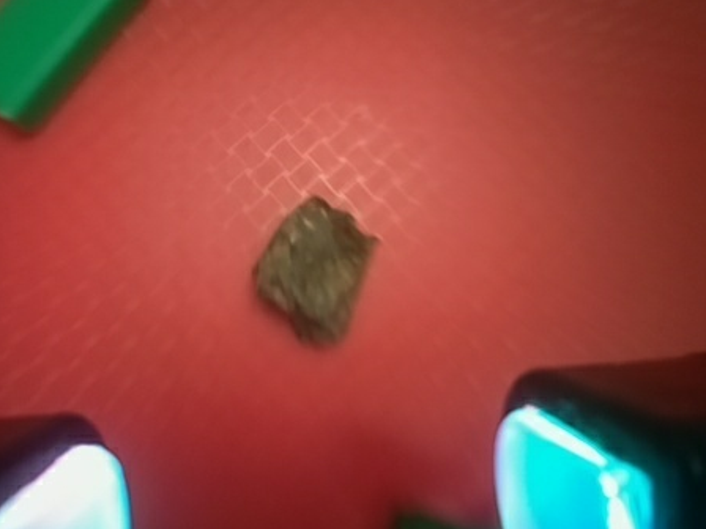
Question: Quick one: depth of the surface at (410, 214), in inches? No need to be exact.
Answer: 6 inches

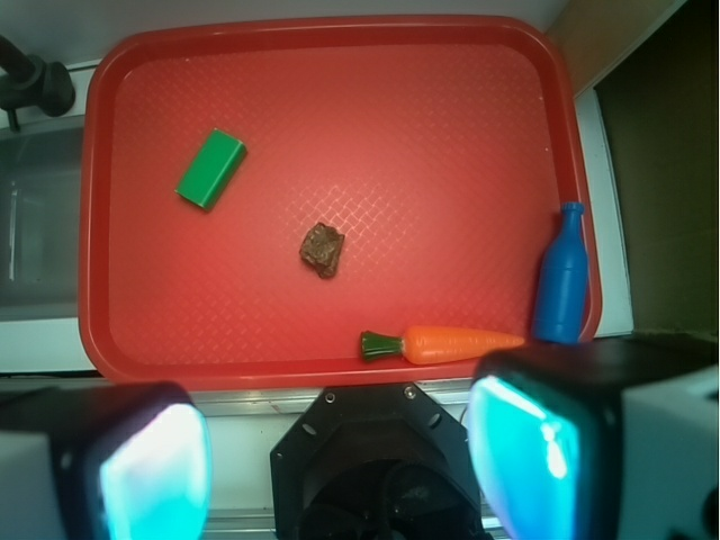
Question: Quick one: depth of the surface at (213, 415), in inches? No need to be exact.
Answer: 11 inches

